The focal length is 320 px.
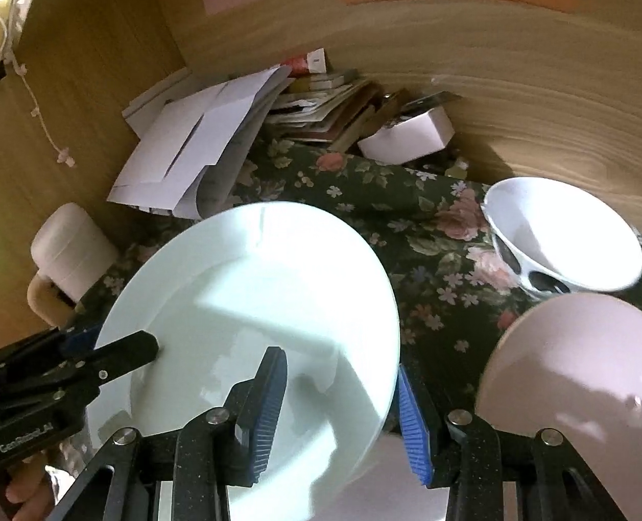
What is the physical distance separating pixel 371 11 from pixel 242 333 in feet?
0.95

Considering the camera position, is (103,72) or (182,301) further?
(103,72)

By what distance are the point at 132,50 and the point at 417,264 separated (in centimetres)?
43.3

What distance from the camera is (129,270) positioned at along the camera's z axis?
30.2 centimetres

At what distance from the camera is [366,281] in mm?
133

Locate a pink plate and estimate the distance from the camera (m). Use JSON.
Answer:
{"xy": [594, 401], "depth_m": 0.132}

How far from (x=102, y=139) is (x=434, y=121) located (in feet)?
1.21

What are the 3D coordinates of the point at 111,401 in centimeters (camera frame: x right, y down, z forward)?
(-12.4, 7.9, 14.2)

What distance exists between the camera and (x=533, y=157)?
0.807 ft

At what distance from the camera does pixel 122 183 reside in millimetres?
293

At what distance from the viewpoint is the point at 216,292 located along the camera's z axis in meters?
0.17

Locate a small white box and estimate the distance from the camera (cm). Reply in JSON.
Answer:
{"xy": [410, 137], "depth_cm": 23.5}

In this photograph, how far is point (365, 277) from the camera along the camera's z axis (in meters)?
0.13

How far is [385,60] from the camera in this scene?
0.26 meters

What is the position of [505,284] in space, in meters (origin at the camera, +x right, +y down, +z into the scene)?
(0.144, 0.017, 0.217)

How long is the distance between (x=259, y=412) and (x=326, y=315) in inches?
2.70

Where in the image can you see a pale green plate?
[262, 340]

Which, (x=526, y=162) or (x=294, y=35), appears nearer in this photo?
(x=526, y=162)

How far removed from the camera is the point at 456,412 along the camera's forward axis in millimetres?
73

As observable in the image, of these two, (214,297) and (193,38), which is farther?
(193,38)
